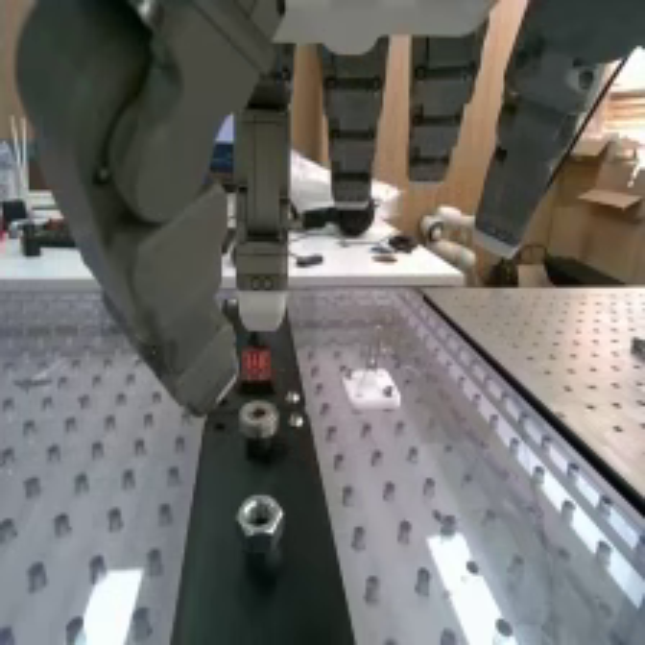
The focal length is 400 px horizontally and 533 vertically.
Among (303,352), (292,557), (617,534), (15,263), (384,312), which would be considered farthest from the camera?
(15,263)

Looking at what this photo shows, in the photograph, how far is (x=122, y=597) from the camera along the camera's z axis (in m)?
0.168

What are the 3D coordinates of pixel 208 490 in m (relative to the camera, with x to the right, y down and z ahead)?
(-0.063, 0.068, 0.209)

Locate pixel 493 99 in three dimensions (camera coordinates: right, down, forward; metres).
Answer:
(1.171, -1.171, 2.745)

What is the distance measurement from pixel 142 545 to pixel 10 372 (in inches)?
8.21

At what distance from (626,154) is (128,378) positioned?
10.646 ft

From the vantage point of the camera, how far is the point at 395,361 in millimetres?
360

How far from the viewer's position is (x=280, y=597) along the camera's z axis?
0.164 metres

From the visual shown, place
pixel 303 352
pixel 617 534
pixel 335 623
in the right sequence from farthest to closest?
1. pixel 303 352
2. pixel 617 534
3. pixel 335 623

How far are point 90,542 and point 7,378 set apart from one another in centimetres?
18.1

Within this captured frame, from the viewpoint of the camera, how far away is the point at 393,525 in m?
0.207

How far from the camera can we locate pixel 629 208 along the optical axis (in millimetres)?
2522

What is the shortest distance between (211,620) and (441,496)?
0.132 meters

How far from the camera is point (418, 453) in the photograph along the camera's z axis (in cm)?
25.5

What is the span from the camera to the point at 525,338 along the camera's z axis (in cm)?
42.0

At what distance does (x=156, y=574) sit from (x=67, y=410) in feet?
0.484

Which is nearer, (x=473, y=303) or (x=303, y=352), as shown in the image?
(x=303, y=352)

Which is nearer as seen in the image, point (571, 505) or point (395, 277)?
point (571, 505)

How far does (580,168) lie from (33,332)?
134.02 inches

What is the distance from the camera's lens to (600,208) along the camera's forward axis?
2.725 metres

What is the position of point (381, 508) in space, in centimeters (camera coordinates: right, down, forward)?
(3.0, 7.7, 21.6)

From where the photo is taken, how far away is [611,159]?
267.3cm

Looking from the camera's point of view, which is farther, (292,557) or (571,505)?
(571,505)
